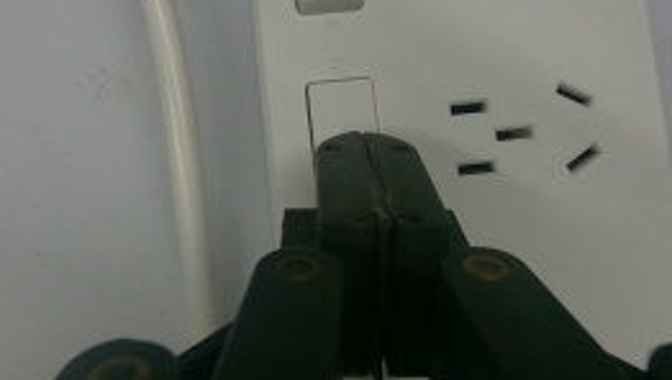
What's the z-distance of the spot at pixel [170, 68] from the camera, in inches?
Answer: 4.5 in
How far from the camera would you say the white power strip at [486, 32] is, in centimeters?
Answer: 11.6 cm
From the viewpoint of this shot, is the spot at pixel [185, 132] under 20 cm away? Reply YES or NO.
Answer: YES
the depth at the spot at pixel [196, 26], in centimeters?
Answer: 13.5 cm
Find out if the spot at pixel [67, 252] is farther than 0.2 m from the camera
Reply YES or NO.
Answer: NO
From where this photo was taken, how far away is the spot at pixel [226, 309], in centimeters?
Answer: 13.5 cm
